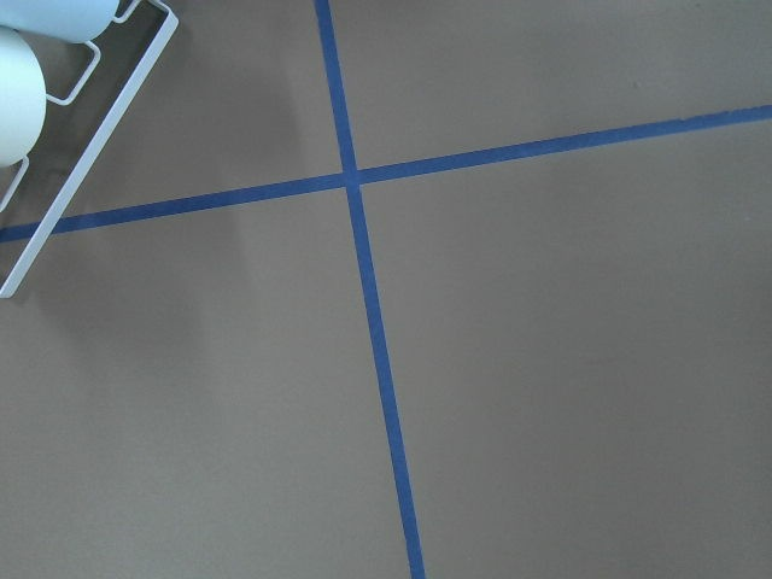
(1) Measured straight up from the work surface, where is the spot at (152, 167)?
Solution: around 0.0 centimeters
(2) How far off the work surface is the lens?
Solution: around 38.8 centimeters
